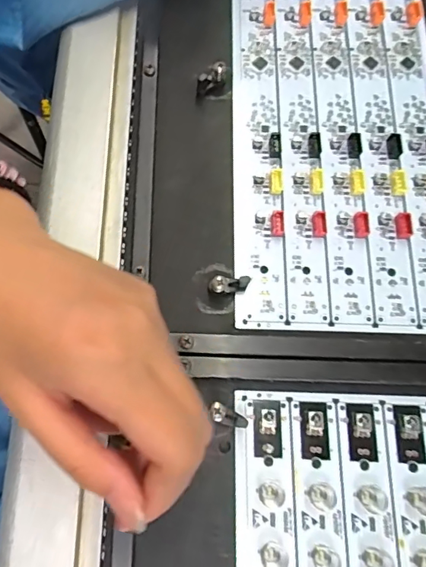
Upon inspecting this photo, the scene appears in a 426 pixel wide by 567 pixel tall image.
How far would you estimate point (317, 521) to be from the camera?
0.747 feet

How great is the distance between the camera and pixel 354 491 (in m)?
0.232

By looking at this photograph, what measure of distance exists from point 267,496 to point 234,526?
2.0 cm

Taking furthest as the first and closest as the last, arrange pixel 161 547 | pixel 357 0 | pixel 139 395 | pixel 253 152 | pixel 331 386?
1. pixel 357 0
2. pixel 253 152
3. pixel 331 386
4. pixel 161 547
5. pixel 139 395

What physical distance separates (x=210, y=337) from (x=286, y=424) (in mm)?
55

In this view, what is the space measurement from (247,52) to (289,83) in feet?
0.110

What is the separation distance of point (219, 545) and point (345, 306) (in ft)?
0.424

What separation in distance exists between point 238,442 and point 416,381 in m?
0.089

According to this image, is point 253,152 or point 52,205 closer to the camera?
point 52,205

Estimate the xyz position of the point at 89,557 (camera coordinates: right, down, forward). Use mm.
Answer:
(-56, 122, 214)

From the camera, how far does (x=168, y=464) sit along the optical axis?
16.3 centimetres

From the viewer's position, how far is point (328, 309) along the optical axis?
0.834 ft

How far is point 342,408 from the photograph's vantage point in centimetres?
24.1

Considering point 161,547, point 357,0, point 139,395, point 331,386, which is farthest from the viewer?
point 357,0

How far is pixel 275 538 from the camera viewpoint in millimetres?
224

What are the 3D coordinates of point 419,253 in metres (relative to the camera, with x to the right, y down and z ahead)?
(0.109, -0.017, 0.266)

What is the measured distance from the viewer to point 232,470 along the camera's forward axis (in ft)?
0.758

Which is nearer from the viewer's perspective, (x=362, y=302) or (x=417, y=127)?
(x=362, y=302)

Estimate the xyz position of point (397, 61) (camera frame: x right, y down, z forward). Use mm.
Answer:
(112, -137, 295)

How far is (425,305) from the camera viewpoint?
0.848 feet

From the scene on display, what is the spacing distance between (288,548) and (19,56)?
22.65 inches

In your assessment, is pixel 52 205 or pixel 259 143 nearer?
pixel 52 205

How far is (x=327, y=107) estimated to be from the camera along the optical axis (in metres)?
0.282
